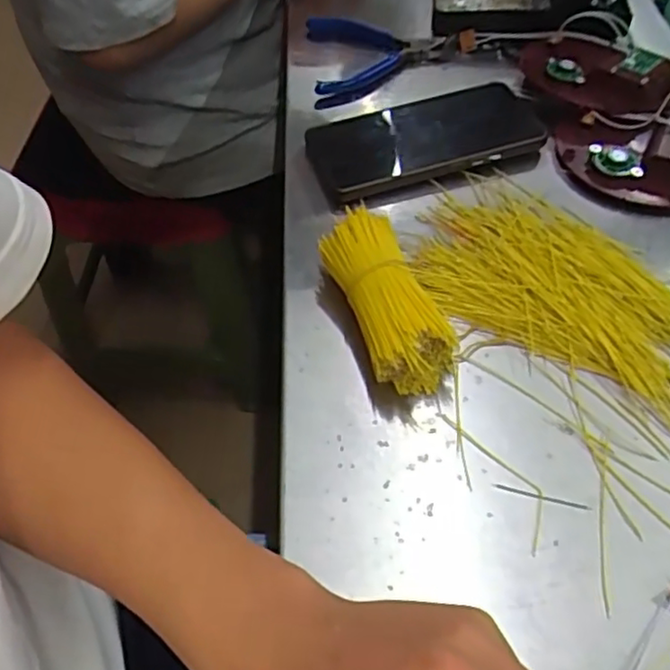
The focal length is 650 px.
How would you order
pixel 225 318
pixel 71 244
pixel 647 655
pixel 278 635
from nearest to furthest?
pixel 278 635, pixel 647 655, pixel 71 244, pixel 225 318

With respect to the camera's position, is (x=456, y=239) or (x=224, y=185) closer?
(x=456, y=239)

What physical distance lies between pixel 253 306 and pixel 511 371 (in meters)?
0.920

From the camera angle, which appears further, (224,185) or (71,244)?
(71,244)

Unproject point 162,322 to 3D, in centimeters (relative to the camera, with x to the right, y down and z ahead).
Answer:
(-36.5, -2.6, 137.1)

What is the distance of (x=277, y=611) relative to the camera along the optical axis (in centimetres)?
25.5

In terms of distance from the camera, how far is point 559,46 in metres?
0.505

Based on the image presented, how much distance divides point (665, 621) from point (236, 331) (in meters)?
1.082

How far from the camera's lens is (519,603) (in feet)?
0.959

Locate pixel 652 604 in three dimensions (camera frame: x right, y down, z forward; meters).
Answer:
(0.143, 0.122, 0.293)

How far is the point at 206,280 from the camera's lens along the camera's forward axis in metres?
1.263

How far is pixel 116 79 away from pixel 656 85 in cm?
53.5

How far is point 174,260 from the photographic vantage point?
1.263 m

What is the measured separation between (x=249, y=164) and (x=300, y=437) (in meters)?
0.531

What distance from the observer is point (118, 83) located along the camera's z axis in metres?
0.712

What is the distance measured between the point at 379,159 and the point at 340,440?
23.0 cm

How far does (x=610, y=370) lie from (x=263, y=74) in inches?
21.31

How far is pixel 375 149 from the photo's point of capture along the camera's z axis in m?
0.481

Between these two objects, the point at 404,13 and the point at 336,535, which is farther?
the point at 404,13

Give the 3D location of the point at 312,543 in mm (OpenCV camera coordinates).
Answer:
(-11, 100, 312)

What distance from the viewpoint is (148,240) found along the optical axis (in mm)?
956

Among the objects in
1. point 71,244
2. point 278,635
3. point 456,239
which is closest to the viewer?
point 278,635

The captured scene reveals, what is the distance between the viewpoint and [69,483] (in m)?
0.287
